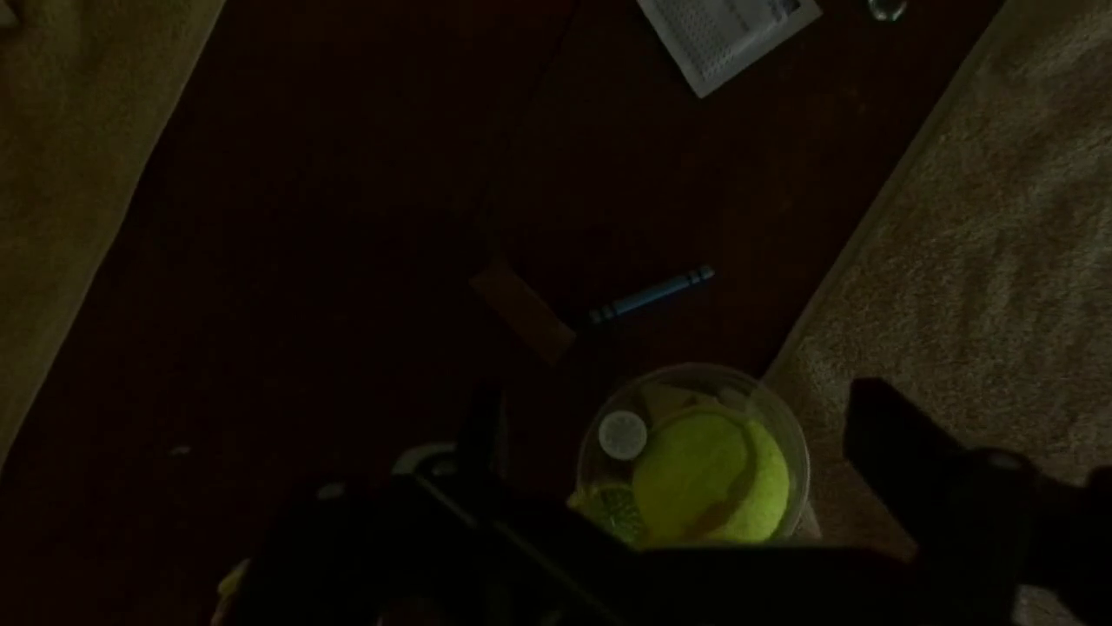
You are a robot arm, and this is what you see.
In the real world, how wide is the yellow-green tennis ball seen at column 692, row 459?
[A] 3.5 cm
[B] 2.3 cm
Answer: A
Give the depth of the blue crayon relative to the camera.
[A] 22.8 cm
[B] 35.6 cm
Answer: B
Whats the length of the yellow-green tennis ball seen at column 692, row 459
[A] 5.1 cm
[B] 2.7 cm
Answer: A
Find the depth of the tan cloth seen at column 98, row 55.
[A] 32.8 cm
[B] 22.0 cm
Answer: A
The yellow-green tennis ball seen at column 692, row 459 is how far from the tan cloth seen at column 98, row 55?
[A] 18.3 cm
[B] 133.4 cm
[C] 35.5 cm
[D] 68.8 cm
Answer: C
